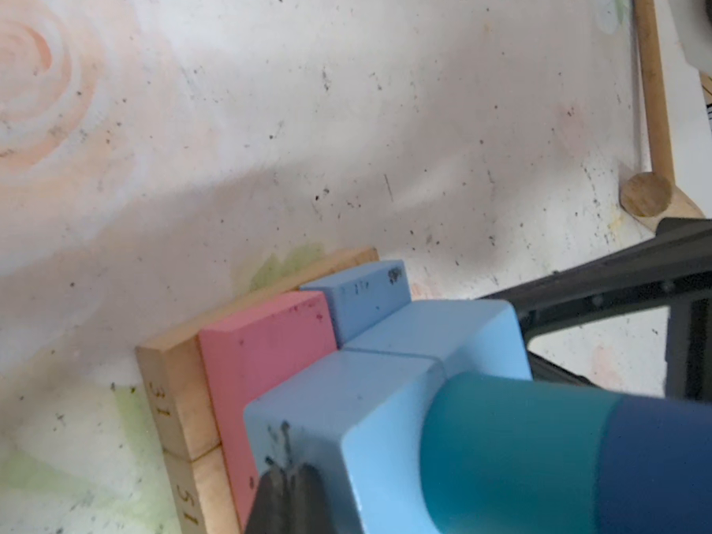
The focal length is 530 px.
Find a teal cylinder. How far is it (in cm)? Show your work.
Pixel: (512, 438)
Opposite edges: (421, 474), (595, 495)
Size in pixels = √((595 - 421)² + (495 - 474)²) = 175 px
Physical size ≈ 2.9 cm
Distance = focal length · physical size / size in pixels = 530 · 2.9 / 175 = 8.8 cm
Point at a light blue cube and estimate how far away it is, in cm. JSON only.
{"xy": [344, 419], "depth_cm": 9.2}
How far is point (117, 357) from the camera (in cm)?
12.5
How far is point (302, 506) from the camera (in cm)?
8.1
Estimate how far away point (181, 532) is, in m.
0.129
